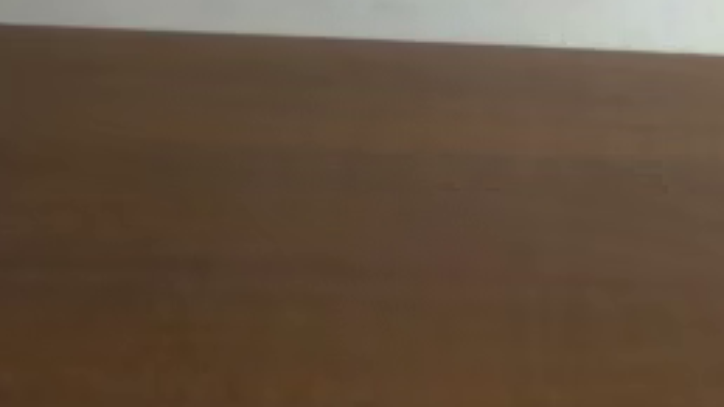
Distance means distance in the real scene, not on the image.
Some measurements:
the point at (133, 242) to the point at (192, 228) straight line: 0.026 metres
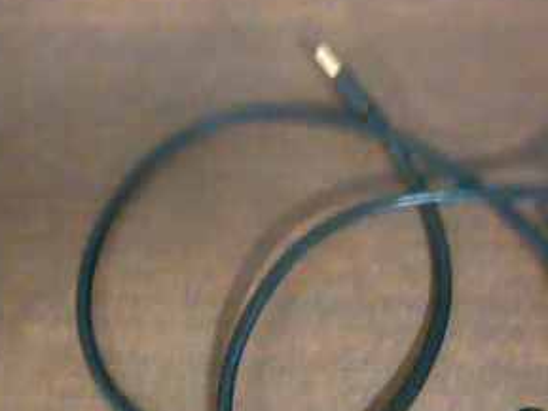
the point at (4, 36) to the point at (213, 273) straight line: 0.142 metres
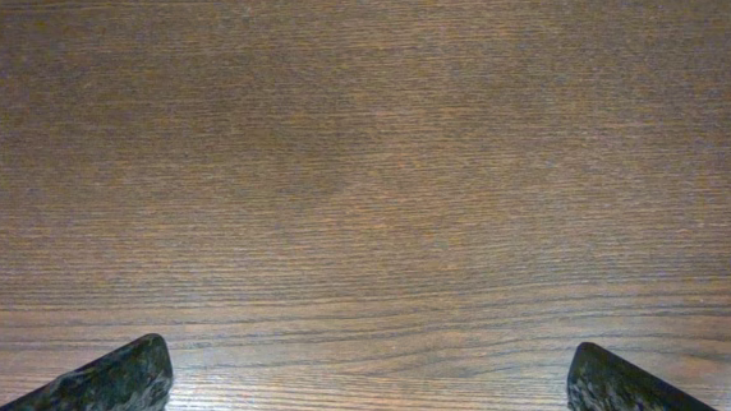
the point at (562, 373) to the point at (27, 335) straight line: 0.254 metres
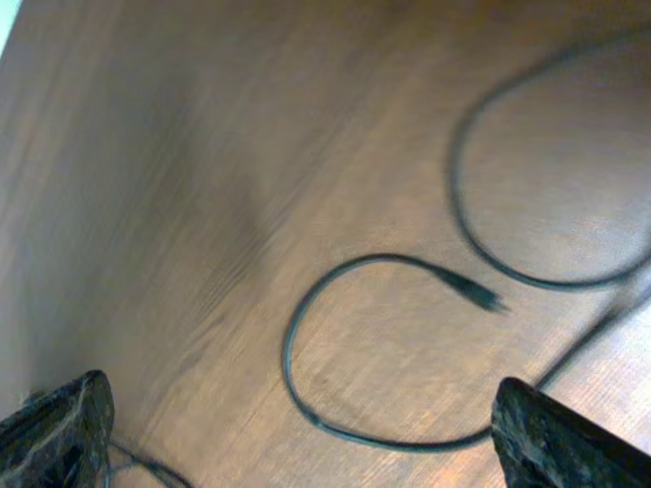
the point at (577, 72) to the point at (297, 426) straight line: 0.348 metres
